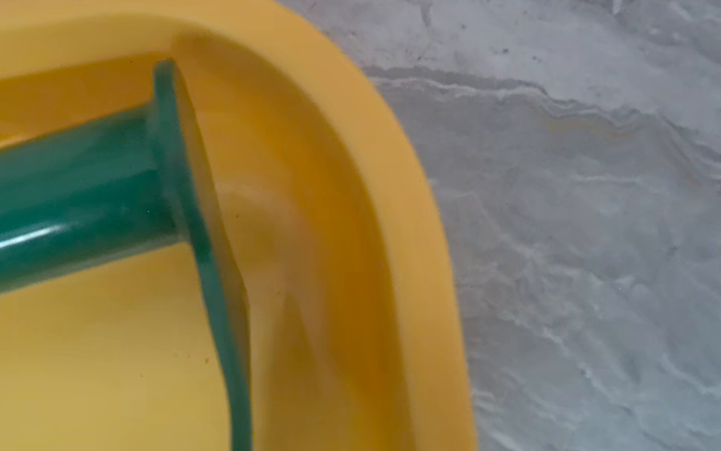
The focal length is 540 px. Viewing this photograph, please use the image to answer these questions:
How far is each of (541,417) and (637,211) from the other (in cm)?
5.2

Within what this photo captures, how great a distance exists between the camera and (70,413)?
5.27 inches

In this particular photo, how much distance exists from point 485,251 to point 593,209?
2.7 cm

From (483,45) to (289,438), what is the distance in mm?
109

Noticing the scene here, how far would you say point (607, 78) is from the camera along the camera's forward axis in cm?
15.1

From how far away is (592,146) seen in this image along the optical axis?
0.150m

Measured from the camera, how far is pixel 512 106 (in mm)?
151

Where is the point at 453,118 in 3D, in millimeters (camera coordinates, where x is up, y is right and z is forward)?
(27, 23, 152)

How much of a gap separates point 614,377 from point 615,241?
3.0 centimetres

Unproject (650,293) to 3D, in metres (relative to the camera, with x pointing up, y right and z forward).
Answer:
(-0.015, 0.066, 0.146)

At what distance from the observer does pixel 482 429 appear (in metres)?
0.145

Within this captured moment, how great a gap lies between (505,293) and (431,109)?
0.049 m

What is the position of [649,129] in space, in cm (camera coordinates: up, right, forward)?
(2.2, 6.8, 15.0)

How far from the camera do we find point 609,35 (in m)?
0.152

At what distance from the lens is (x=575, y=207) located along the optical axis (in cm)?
14.9

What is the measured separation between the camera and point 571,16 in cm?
15.3

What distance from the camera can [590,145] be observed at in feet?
0.492
